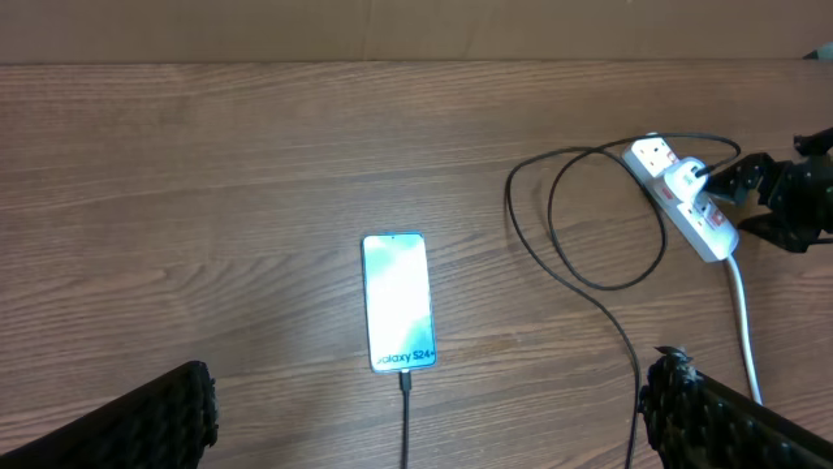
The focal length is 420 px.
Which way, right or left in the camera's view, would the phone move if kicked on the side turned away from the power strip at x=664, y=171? Right
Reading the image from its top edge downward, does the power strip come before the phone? Yes
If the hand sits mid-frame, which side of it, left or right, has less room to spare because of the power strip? Right
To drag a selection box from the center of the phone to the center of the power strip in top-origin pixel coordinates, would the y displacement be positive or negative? Negative
